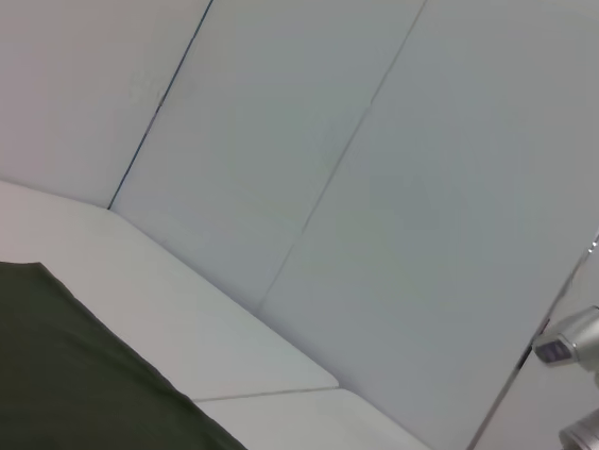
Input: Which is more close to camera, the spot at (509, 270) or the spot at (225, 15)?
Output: spot at (509, 270)
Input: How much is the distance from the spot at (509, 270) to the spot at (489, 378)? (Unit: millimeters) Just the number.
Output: 145
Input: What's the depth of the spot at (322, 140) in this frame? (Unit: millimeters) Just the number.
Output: 1033
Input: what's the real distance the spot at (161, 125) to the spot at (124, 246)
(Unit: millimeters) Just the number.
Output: 265
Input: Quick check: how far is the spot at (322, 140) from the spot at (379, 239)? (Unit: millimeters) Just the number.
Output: 189
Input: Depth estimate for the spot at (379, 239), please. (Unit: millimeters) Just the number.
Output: 965
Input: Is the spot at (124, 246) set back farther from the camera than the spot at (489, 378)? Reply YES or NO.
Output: YES.
